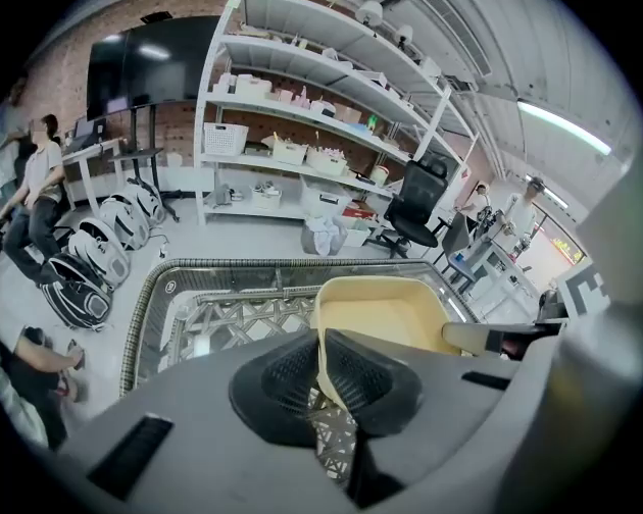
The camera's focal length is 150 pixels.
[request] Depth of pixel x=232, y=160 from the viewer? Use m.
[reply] Estimated at 0.891 meters.
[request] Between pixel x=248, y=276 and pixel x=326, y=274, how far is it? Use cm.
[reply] My estimate is 12.1 centimeters.
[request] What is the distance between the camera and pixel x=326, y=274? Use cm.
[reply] Estimated at 25.3 centimeters.
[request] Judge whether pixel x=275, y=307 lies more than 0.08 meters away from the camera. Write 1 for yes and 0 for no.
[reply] 1
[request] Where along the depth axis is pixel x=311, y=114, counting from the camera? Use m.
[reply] Roughly 0.858 meters from the viewpoint.
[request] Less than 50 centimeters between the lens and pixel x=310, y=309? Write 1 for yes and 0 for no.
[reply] 1
